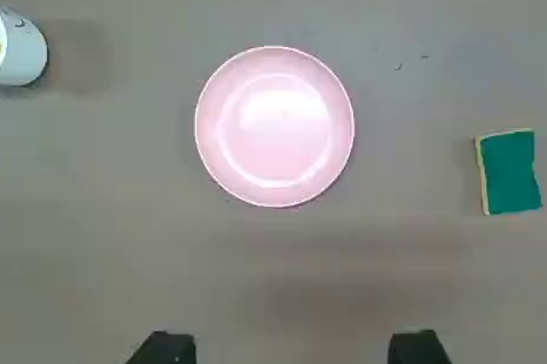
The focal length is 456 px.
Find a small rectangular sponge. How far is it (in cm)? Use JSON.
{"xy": [508, 173], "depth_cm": 56.8}
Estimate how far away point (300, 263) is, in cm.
60.6
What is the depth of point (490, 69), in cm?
57.4
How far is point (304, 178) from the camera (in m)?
0.584
